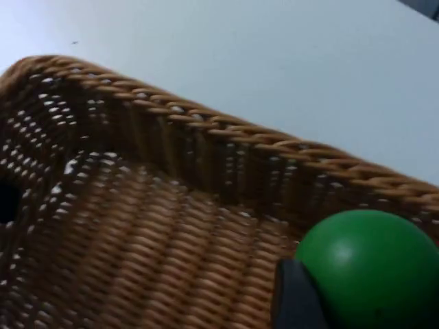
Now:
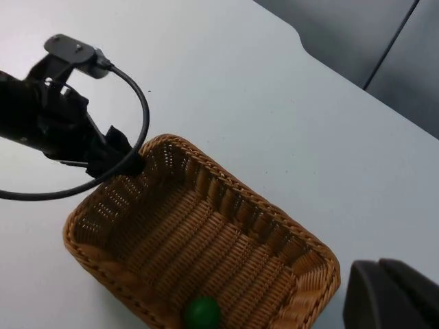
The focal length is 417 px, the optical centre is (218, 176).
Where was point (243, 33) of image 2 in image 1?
out of view
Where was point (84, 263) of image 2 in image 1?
out of view
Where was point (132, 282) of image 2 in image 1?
out of view
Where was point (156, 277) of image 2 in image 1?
out of view
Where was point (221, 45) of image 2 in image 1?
out of view
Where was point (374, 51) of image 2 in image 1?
out of view
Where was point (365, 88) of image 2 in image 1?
[434, 18]
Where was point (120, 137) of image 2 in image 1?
moved
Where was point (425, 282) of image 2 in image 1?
on the gripper
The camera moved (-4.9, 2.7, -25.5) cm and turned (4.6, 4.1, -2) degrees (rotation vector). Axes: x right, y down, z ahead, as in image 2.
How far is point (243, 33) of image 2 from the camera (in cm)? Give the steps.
Match in image 1: out of view, so can't triangulate
Estimated depth ≈ 71.9 cm
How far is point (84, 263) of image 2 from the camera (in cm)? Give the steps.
Match in image 1: out of view, so can't triangulate
Estimated depth ≈ 47.6 cm
